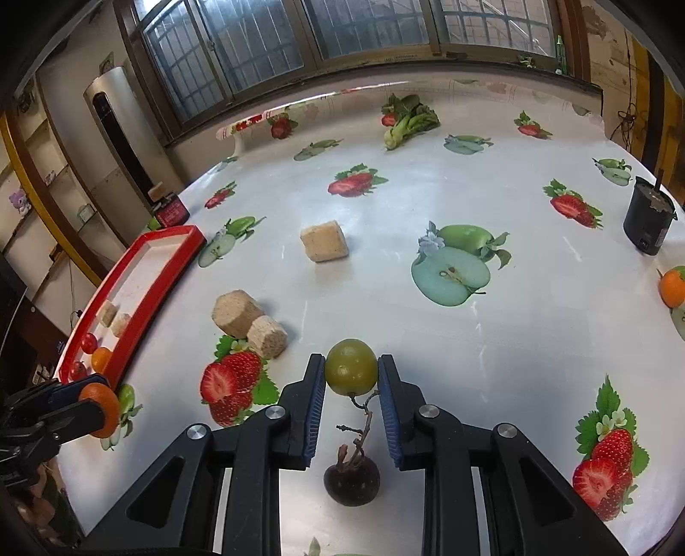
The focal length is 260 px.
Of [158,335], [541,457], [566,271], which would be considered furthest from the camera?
[158,335]

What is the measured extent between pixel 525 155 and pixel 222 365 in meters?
0.449

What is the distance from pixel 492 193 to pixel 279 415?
0.917 ft

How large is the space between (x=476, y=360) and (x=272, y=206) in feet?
0.973

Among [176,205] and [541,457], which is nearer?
[541,457]

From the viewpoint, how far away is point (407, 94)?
39.2 centimetres

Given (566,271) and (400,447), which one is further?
(566,271)

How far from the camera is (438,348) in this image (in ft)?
0.506

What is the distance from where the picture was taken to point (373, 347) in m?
0.166

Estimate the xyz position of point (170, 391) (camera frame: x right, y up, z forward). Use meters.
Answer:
(-0.157, -0.085, 0.180)

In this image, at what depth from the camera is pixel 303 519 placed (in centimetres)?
10.6

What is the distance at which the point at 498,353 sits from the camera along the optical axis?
0.462 ft

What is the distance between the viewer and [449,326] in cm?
16.1

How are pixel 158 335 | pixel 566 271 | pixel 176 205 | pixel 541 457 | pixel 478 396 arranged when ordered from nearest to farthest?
pixel 541 457, pixel 478 396, pixel 566 271, pixel 158 335, pixel 176 205

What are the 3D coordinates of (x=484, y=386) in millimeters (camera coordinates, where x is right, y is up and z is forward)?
(78, -53, 132)

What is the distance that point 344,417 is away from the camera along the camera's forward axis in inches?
5.60

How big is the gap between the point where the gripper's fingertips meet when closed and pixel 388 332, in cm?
4.9

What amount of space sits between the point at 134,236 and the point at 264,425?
2.391 m

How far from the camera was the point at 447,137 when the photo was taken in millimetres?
349

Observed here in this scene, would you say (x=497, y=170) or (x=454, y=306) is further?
(x=497, y=170)

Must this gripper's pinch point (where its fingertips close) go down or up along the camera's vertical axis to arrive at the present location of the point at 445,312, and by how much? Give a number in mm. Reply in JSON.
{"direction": "up", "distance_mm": 24}

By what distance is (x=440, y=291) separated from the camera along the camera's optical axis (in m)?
0.180

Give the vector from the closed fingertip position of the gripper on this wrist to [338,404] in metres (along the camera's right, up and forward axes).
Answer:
(-0.007, -0.029, 0.019)

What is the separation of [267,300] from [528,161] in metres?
0.373

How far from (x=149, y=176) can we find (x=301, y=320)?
1.998 meters

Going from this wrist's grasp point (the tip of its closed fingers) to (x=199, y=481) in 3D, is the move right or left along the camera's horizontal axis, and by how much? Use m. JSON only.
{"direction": "left", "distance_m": 0.039}

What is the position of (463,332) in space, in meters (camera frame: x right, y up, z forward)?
(0.073, -0.025, 0.156)
